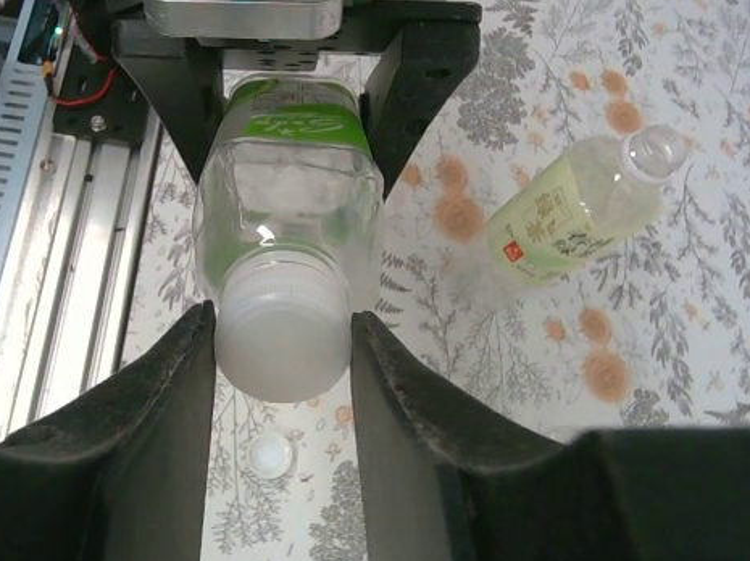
If a lidar swept both from the same distance, which of the yellowish bottle seen at (595, 197) or the small round whitish screw cap seen at (273, 453) would it hit with more beams? Format: JSON

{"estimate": "the yellowish bottle"}

Which way should the yellowish bottle seen at (595, 197) slide to reach the nearer side edge of the photo, left or right? Format: JSON

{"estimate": "right"}

Which is horizontally closer to the right edge of the image, the yellowish bottle seen at (595, 197) or the small round whitish screw cap seen at (273, 453)? Format: JSON

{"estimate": "the yellowish bottle"}

